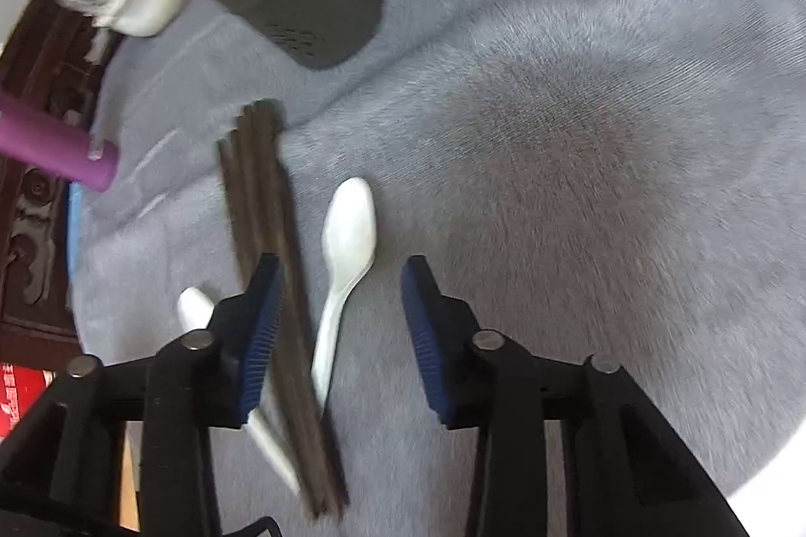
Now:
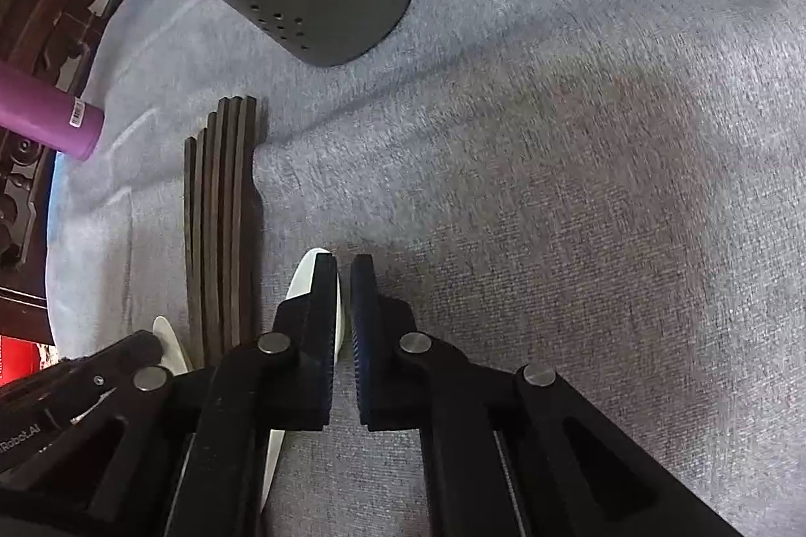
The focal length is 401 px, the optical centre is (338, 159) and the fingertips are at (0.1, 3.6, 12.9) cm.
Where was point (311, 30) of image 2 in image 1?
[315, 40]
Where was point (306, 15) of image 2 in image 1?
[311, 29]
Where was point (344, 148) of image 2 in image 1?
[348, 117]
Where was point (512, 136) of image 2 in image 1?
[465, 89]
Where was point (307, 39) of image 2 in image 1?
[313, 47]
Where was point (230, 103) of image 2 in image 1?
[254, 106]
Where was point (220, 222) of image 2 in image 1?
[258, 192]
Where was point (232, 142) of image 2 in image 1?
[261, 132]
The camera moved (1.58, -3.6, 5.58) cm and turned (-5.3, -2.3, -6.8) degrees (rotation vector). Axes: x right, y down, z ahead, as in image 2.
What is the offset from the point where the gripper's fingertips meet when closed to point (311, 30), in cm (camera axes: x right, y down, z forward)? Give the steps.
Match in image 1: (315, 40)
Lens distortion: small
With the camera's turn undone = (315, 40) rotated by (5.3, 2.3, 6.8) degrees = (348, -2)
Parallax in x = 348 − 311 = 37 px
Pixels from centre = 348 − 338 = 10 px
Depth = (focal length × move right − pixels from centre × move ahead) / parallax = (401 × 1.58 − 10 × 5.58) / 37 = (633.58 − 55.8) / 37 = 577.78 / 37 = 15.6 cm
Right of the camera ≈ -1.1 cm
Down from the camera ≈ -5.2 cm
Offset = (right, down, depth) − fingertips = (-1.1, -5.2, 15.6) − (0.1, 3.6, 12.9) = (-1.2, -8.8, 2.7) cm
Would closing now pinch that exact spot? no
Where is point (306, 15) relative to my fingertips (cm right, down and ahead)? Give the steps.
Match in image 1: (311, 29)
Lens distortion: small
With the camera's turn undone = (311, 29) rotated by (5.3, 2.3, 6.8) degrees = (345, -15)
Parallax in x = 345 − 306 = 39 px
Pixels from centre = 345 − 338 = 7 px
Depth = (focal length × move right − pixels from centre × move ahead) / parallax = (401 × 1.58 − 7 × 5.58) / 39 = (633.58 − 39.06) / 39 = 594.52 / 39 = 15.2 cm
Right of the camera ≈ -1.3 cm
Down from the camera ≈ -5.8 cm
Offset = (right, down, depth) − fingertips = (-1.3, -5.8, 15.2) − (0.1, 3.6, 12.9) = (-1.4, -9.4, 2.3) cm
Would closing now pinch that exact spot? no
